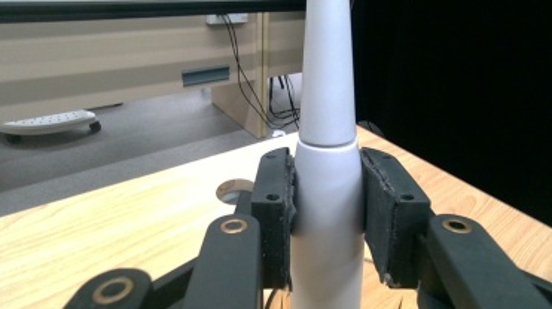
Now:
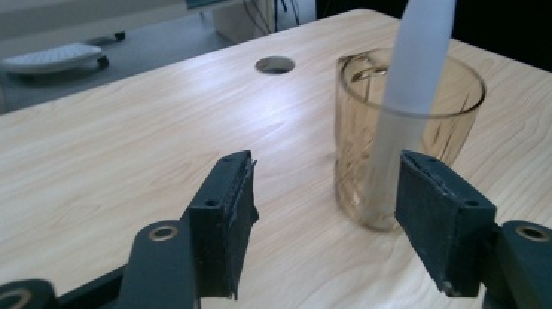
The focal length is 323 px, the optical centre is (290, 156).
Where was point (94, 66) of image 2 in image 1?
[86, 130]
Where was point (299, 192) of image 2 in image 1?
out of view
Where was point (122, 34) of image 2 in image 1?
[118, 104]
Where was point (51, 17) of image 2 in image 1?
[45, 88]
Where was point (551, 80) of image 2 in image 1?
[539, 231]
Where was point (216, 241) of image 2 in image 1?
on the gripper
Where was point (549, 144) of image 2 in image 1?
out of view
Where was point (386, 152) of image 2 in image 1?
out of view
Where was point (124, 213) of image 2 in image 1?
out of view
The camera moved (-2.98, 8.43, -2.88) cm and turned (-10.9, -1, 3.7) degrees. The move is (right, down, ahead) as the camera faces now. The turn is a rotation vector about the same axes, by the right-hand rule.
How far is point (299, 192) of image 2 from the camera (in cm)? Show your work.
Same point in image 1: out of view, so can't triangulate
Depth by eye ≈ 24.6 cm
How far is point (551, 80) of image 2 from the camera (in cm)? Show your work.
Same point in image 1: (539, 231)
Lens distortion: small
Without the rotation = (539, 231) rotated by (10.9, 1, -3.7) degrees = (545, 153)
Shift in y = 153 - 80 = 73 px
Pixels from centre = 153 - 156 = -3 px
Depth = (focal length · move down - pixels from centre · move ahead) / shift = (323 · 8.43 - (-3) · (-2.88)) / 73 = (2722.89 - 8.64) / 73 = 2714.25 / 73 = 37.2 cm
